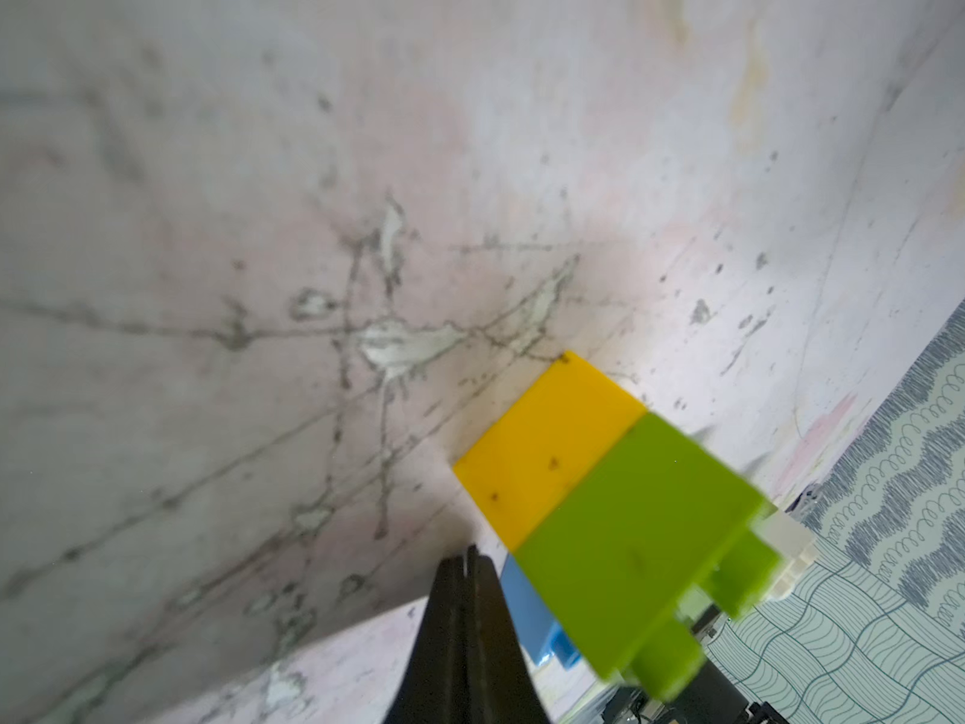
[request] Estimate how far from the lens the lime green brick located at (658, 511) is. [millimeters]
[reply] 58 millimeters
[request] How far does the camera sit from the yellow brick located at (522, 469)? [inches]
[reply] 3 inches
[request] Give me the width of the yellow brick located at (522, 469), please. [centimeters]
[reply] 2 centimeters
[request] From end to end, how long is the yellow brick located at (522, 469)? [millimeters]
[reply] 31 millimeters
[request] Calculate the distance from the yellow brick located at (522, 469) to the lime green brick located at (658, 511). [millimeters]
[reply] 22 millimeters
